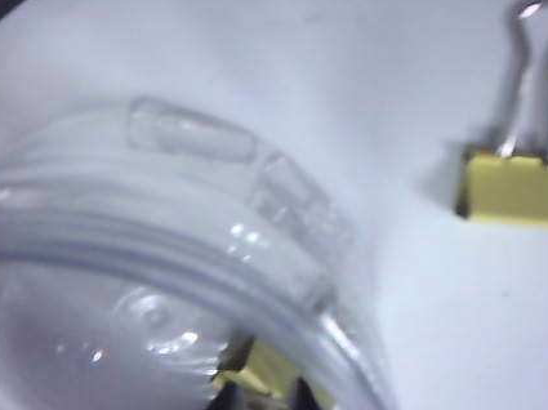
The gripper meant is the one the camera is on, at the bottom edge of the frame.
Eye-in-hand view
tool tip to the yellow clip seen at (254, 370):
1.7 inches
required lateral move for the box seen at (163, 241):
left
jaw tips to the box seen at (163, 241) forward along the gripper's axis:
1.6 inches
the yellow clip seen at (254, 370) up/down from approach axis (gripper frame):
down: 1.2 inches
